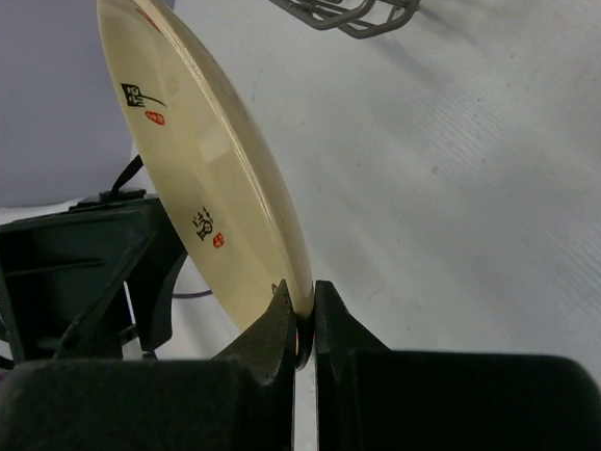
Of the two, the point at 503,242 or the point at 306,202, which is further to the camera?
the point at 306,202

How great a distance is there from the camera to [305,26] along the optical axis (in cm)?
38.5

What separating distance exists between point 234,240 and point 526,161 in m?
0.181

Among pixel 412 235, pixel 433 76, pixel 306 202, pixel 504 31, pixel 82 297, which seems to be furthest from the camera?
pixel 306 202

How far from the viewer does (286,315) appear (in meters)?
0.105

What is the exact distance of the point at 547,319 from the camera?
9.68 inches

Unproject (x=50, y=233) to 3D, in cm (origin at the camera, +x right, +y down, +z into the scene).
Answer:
(-12.5, 0.4, 20.6)

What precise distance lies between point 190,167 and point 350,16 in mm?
121

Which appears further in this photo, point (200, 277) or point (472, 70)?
point (200, 277)

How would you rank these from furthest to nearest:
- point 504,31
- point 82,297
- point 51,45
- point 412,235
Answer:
point 51,45 → point 412,235 → point 504,31 → point 82,297

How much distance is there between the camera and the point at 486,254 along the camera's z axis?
10.70 inches

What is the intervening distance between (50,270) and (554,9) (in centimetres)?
30.3

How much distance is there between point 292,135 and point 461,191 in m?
0.200

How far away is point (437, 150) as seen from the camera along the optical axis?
29.1 cm

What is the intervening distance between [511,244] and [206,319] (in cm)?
51.1

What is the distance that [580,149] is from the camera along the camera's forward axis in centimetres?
21.9

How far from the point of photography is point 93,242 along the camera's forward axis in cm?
20.4

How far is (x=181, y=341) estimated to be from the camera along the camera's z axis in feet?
2.501

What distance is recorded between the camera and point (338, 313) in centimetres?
10.6

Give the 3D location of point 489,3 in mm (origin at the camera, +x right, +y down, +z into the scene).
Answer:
(117, -138, 248)

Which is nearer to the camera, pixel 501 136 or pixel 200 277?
pixel 501 136

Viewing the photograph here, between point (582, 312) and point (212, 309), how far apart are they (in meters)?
0.506

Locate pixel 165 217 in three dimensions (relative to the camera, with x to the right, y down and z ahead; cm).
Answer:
(-7.5, -0.4, 22.8)
